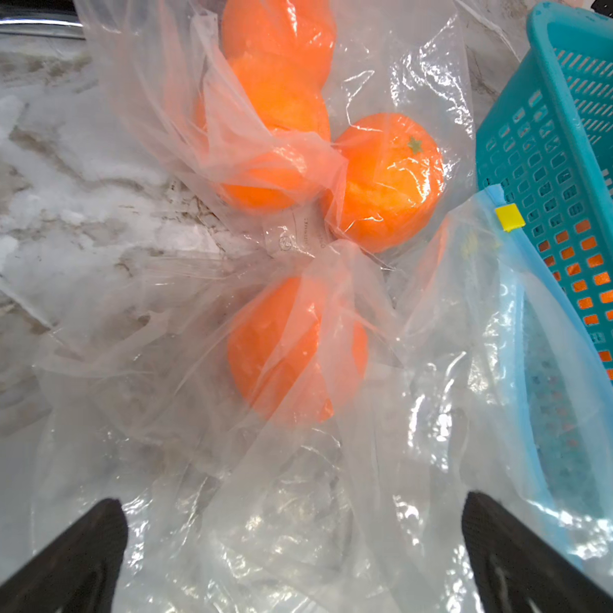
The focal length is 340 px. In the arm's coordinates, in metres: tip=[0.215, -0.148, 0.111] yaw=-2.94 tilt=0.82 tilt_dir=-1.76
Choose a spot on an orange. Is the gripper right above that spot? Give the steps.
Orange: at (394, 182)
Spot straight below the gripper: (224, 471)
Offset right in the picture ≈ 0.071 m
Offset up in the picture ≈ 0.141 m
Picture right, in the arm's axes = (cos(yaw), sin(yaw)) = (cos(-2.94), sin(-2.94)) = (-0.980, -0.200)
Picture up, in the arm's axes = (-sin(yaw), cos(yaw)) = (0.200, -0.980)
Move = offset right × picture right + offset up × picture up = 0.071 × (-0.980, -0.200) + 0.141 × (0.200, -0.980) = (-0.041, -0.152) m
Goal = tip + move = (0.215, -0.148) + (-0.041, -0.152) = (0.174, -0.300) m
Length of the move = √((-0.041)² + (-0.152)²) = 0.157 m
Lined up (within 0.02 m)? 0.157 ≥ 0.02, so no
